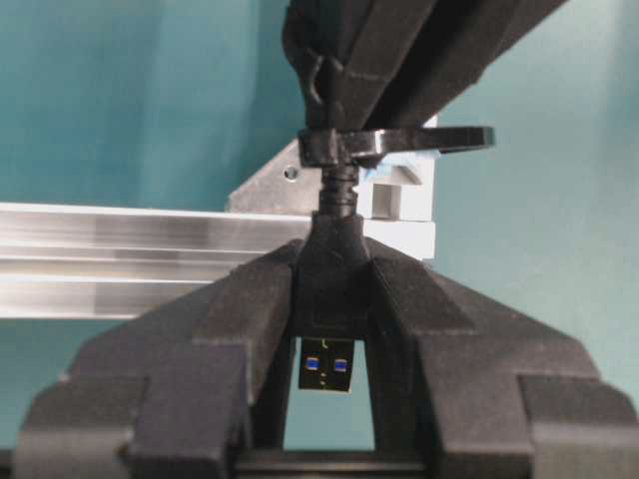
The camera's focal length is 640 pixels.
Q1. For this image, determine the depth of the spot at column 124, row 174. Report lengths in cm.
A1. 19.3cm

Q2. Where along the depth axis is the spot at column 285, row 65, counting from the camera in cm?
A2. 20.1cm

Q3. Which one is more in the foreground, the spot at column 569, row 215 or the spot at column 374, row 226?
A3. the spot at column 374, row 226

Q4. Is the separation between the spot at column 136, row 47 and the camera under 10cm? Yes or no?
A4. no

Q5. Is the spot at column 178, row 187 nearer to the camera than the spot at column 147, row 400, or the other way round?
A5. the spot at column 147, row 400

